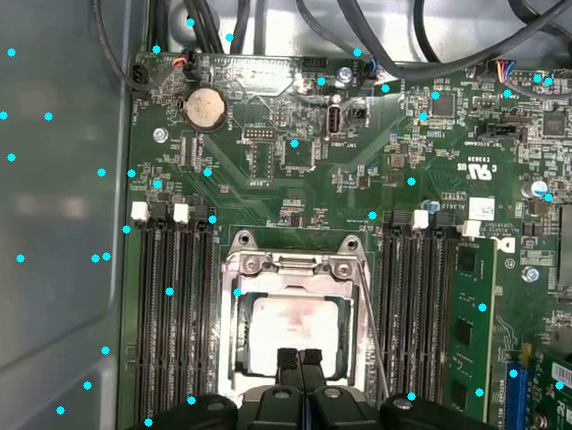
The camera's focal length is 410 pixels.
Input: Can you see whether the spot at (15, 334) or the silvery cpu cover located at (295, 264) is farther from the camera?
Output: The silvery cpu cover located at (295, 264).
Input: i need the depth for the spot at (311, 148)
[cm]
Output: 20.9 cm.
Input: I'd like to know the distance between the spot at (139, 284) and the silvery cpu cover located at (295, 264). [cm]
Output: 8.1 cm.
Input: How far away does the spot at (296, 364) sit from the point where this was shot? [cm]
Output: 14.4 cm.
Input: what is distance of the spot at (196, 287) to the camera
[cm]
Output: 20.7 cm.
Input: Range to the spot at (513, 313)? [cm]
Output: 21.0 cm.
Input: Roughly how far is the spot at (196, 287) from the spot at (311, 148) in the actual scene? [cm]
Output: 9.2 cm.
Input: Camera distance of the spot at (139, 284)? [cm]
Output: 20.7 cm.
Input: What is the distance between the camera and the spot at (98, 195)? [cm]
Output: 18.2 cm.
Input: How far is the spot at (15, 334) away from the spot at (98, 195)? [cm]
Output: 7.2 cm.
